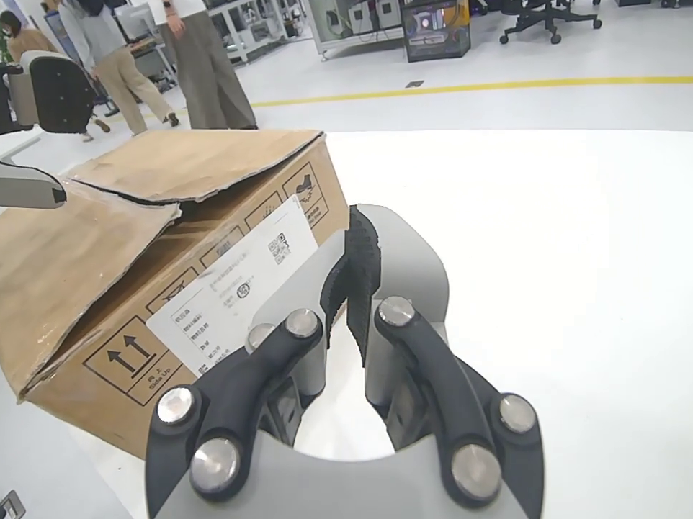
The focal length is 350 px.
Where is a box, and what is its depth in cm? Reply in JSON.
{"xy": [67, 286], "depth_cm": 19.4}
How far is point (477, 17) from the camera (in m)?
3.33
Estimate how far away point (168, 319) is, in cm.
20.1
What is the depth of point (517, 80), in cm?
205.2
